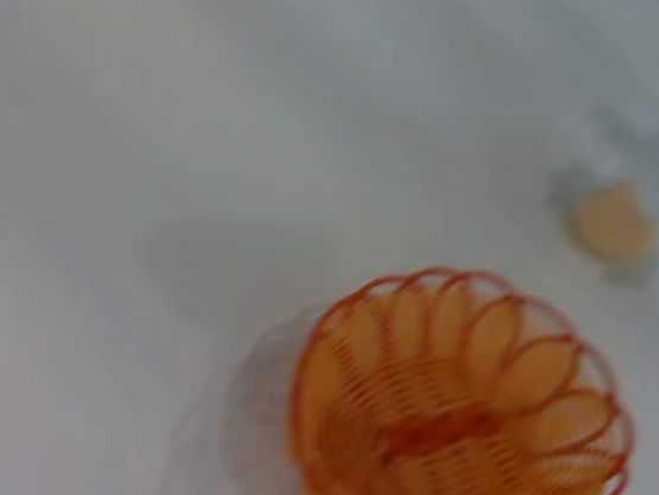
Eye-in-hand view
I need the actual distance from the spot at (291,60) to the spot at (466,33), not the on-screen one. (in cm) No need to be exact. Reply in plain English. I'd say 19cm.
Along the viewing direction, how far away is the spot at (429,200), in cm? No need to be exact. Reply in plain English. The depth is 46cm.
Depth-wise, which is further back, the spot at (291,60) or the spot at (310,214)? Reply in plain English. I'd go with the spot at (291,60).
What's the additional depth of the spot at (466,33) compared with the spot at (231,270), in cm? No need to be exact. Reply in plain English. The spot at (466,33) is 23cm farther back.
From where this photo was taken, how far away is the spot at (611,6), in cm? No need to be exact. Reply in plain English. 76cm from the camera.
What's the distance to the spot at (249,457) from the camera position, in cm? No need to be exact. Reply in plain English. 31cm.
